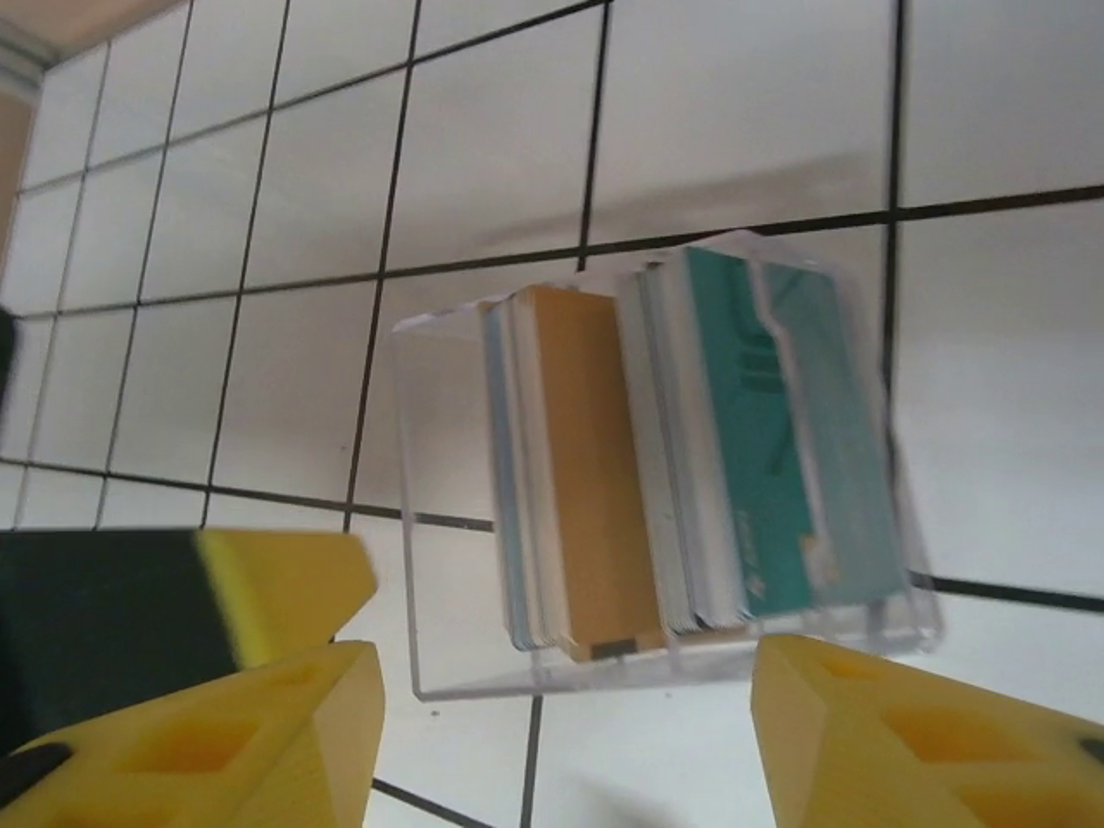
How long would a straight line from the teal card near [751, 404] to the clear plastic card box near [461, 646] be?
~5.7 inches.

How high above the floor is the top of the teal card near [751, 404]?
~2.2 inches.

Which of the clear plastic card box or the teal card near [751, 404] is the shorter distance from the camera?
The teal card.

